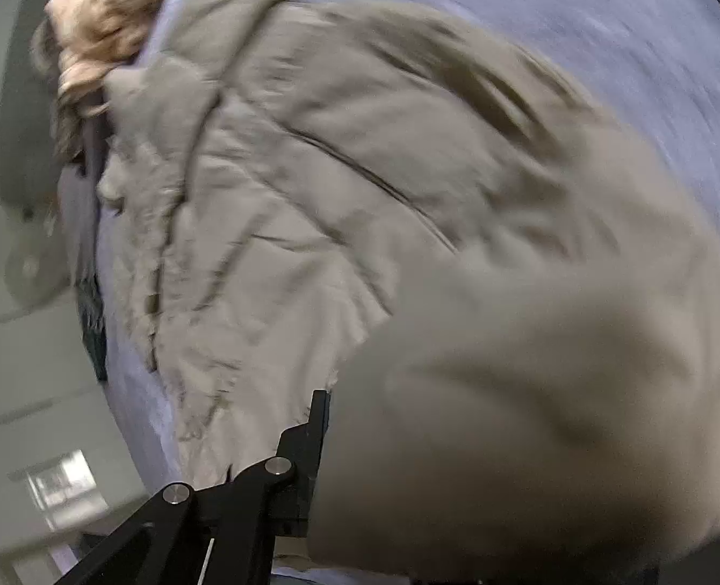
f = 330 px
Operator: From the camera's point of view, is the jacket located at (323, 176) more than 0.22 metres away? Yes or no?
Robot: No
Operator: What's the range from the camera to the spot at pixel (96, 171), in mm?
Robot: About 572 millimetres.
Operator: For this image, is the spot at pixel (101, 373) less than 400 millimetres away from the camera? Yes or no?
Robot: No
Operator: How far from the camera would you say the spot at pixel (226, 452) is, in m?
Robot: Around 0.226 metres.
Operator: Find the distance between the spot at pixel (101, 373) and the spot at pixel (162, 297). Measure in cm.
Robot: 102.3 centimetres
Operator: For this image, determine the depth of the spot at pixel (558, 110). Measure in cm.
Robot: I'd estimate 9.1 centimetres.
